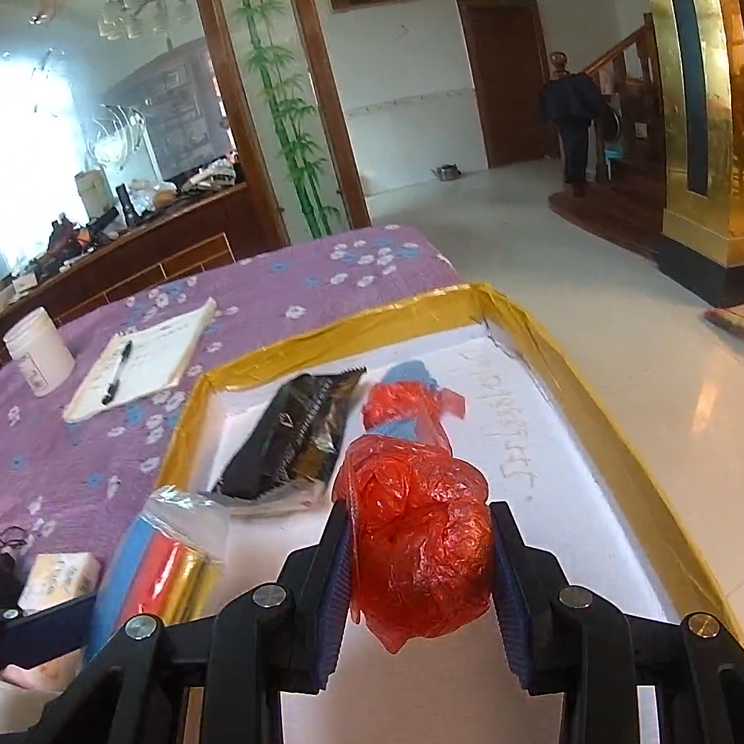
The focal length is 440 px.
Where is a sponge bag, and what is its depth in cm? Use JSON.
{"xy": [161, 562], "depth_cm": 11.6}
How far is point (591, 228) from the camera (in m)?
2.415
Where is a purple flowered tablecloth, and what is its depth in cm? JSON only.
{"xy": [68, 441], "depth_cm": 35.4}
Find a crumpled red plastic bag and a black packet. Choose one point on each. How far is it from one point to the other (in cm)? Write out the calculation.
Crumpled red plastic bag: at (421, 541), depth ≈ 9.9 cm
Black packet: at (296, 438), depth ≈ 23.1 cm
Difference across the image ≈ 6.7 cm
Depth difference = 23.1 − 9.9 = 13.2 cm
Total distance = √(difference across the image² + depth difference²) = √(6.7² + 13.2²) = 14.8 cm
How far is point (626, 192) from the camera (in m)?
2.411
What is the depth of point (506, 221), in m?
2.824
